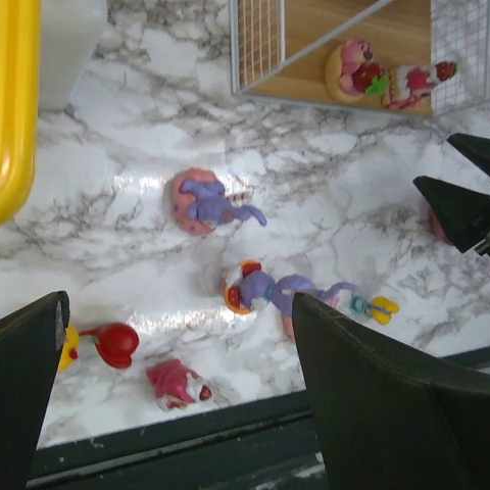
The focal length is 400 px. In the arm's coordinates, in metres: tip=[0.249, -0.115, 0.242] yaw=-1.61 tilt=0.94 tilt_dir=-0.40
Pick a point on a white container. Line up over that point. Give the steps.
White container: at (74, 25)
Where the gripper would land: (78, 267)
Offset right in the image: about -0.026 m
Offset up in the image: about 0.130 m
Image right, in the arm's axes = (cos(yaw), sin(yaw)) = (cos(-1.61), sin(-1.61)) = (-0.039, -0.999)
Image up, in the arm's axes = (-sin(yaw), cos(yaw)) = (0.999, -0.039)
Move = offset right * image right + offset up * image up = -0.026 * (-0.039, -0.999) + 0.130 * (0.999, -0.039) = (0.131, 0.021) m
New position = tip + move = (0.249, -0.115) + (0.131, 0.021) = (0.380, -0.094) m
Length of the move = sqrt(0.131^2 + 0.021^2) = 0.133 m
Lined up before the move (within 0.02 m)? 0.133 >= 0.02, so no
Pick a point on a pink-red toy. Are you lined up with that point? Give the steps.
Pink-red toy: at (180, 387)
Where the gripper would land: (78, 267)
Offset right in the image: about 0.076 m
Offset up in the image: about -0.103 m
Image right, in the arm's axes = (cos(yaw), sin(yaw)) = (cos(-1.61), sin(-1.61)) = (-0.039, -0.999)
Image up, in the arm's axes = (-sin(yaw), cos(yaw)) = (0.999, -0.039)
Move = offset right * image right + offset up * image up = 0.076 * (-0.039, -0.999) + (-0.103) * (0.999, -0.039) = (-0.106, -0.072) m
New position = tip + move = (0.249, -0.115) + (-0.106, -0.072) = (0.143, -0.187) m
Length of the move = sqrt((-0.106)^2 + (-0.072)^2) = 0.128 m
Lined up (within 0.02 m)? 0.128 >= 0.02, so no
